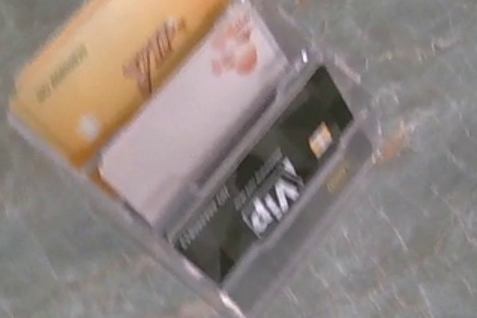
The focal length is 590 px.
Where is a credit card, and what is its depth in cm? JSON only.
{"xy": [131, 35], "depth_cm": 21.3}
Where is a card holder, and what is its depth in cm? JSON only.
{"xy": [224, 168], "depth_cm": 22.4}
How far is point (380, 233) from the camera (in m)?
0.271
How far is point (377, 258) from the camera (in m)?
0.269
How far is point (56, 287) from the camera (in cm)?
26.0
